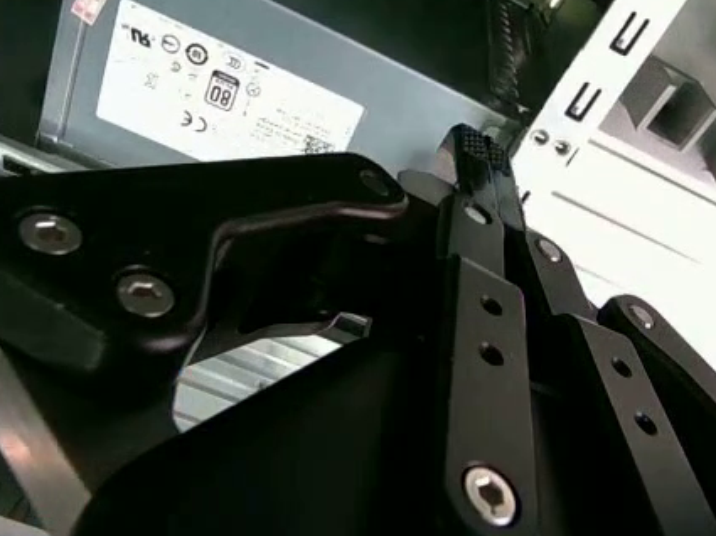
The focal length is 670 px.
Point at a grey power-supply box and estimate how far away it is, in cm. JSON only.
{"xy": [241, 22], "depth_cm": 19.5}
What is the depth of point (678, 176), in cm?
39.2
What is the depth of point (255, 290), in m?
0.099
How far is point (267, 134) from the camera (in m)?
0.214
